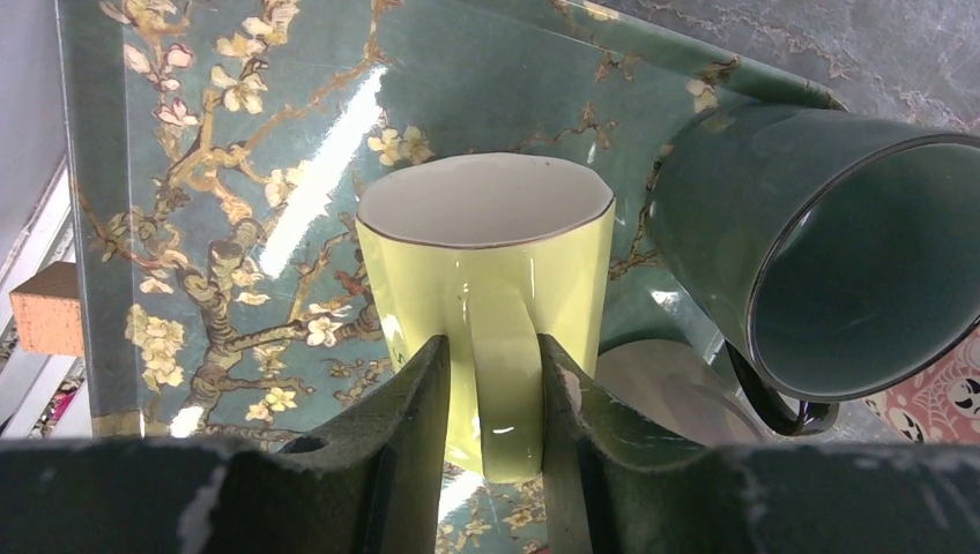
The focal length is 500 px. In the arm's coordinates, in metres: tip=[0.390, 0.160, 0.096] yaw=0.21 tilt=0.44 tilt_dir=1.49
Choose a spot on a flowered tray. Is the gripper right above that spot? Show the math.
Flowered tray: pixel (253, 104)
Going straight down, the gripper lands at: (491, 340)
Offset right in the image ≈ -0.077 m
Offset up in the image ≈ 0.059 m
Image right, in the arm's axes = (cos(yaw), sin(yaw)) = (cos(0.21), sin(0.21)) = (0.978, 0.208)
Image up, in the arm's axes = (-sin(yaw), cos(yaw)) = (-0.208, 0.978)
Move = offset right × image right + offset up × image up = -0.077 × (0.978, 0.208) + 0.059 × (-0.208, 0.978) = (-0.088, 0.042) m
New position = tip + move = (0.390, 0.160) + (-0.088, 0.042) = (0.302, 0.202) m
Distance to move = √((-0.088)² + 0.042²) = 0.098 m
Lined up (within 0.02 m)? 0.098 ≥ 0.02, so no
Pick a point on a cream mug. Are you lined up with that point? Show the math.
Cream mug: pixel (484, 225)
Going straight down, the gripper lands at: (491, 340)
Offset right in the image ≈ 0.001 m
Offset up in the image ≈ 0.032 m
Image right, in the arm's axes = (cos(yaw), sin(yaw)) = (cos(0.21), sin(0.21)) = (0.978, 0.208)
Image up, in the arm's axes = (-sin(yaw), cos(yaw)) = (-0.208, 0.978)
Move = offset right × image right + offset up × image up = 0.001 × (0.978, 0.208) + 0.032 × (-0.208, 0.978) = (-0.006, 0.032) m
New position = tip + move = (0.390, 0.160) + (-0.006, 0.032) = (0.384, 0.192) m
Distance to move = √((-0.006)² + 0.032²) = 0.033 m
Lined up (within 0.02 m)? 0.033 ≥ 0.02, so no
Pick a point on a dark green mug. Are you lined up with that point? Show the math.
Dark green mug: pixel (787, 214)
Going straight down, the gripper lands at: (491, 340)
Offset right in the image ≈ 0.082 m
Offset up in the image ≈ 0.038 m
Image right, in the arm's axes = (cos(yaw), sin(yaw)) = (cos(0.21), sin(0.21)) = (0.978, 0.208)
Image up, in the arm's axes = (-sin(yaw), cos(yaw)) = (-0.208, 0.978)
Move = offset right × image right + offset up × image up = 0.082 × (0.978, 0.208) + 0.038 × (-0.208, 0.978) = (0.072, 0.054) m
New position = tip + move = (0.390, 0.160) + (0.072, 0.054) = (0.462, 0.214) m
Distance to move = √(0.072² + 0.054²) = 0.090 m
Lined up (within 0.02 m)? 0.090 ≥ 0.02, so no
